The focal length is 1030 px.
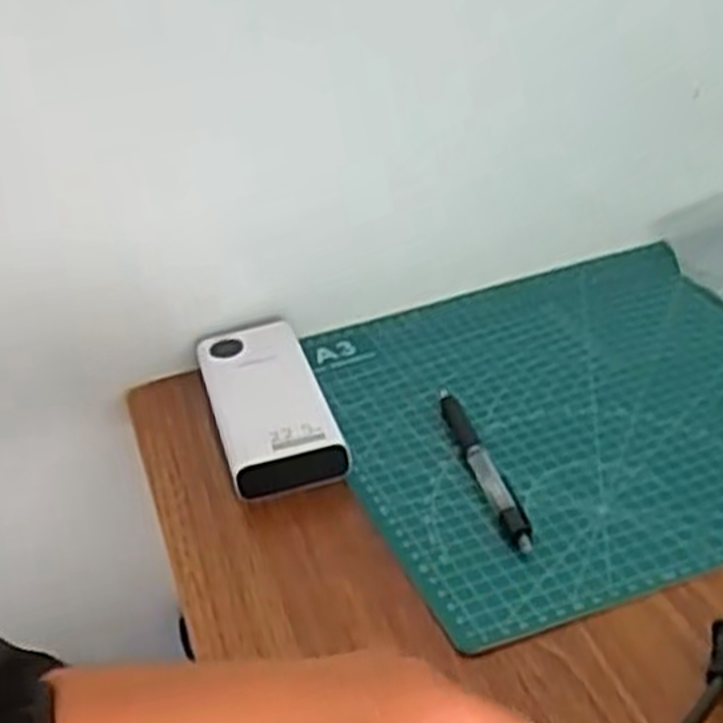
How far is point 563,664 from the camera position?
1.556ft

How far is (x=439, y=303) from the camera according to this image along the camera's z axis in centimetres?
76.4

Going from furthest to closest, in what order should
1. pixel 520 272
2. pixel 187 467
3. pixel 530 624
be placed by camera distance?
pixel 520 272
pixel 187 467
pixel 530 624

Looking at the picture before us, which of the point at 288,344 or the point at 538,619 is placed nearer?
the point at 538,619

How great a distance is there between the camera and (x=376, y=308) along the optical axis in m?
0.751

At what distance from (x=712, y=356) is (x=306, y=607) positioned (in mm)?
318

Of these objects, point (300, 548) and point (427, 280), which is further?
point (427, 280)

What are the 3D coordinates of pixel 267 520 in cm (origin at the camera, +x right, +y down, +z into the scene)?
(-5.3, 9.0, 57.1)

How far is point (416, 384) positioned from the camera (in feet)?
2.188

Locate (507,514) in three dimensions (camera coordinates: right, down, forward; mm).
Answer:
(76, 81, 548)

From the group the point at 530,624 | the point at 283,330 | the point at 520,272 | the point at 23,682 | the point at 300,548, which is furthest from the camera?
the point at 520,272

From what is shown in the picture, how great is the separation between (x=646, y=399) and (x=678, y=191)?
0.219m

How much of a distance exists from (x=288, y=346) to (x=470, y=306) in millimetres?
160

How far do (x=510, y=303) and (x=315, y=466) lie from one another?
239 mm

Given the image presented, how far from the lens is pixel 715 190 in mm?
797

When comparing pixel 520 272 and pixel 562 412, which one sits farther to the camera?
pixel 520 272

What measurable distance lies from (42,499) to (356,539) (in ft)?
1.070

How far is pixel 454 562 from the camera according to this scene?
0.534m

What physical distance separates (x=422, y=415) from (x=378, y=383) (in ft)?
0.153

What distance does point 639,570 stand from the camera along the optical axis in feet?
1.717

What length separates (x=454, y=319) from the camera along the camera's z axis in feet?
2.444

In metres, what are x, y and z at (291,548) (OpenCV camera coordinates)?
(-0.038, 0.102, 0.552)

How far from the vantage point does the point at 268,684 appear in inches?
13.42
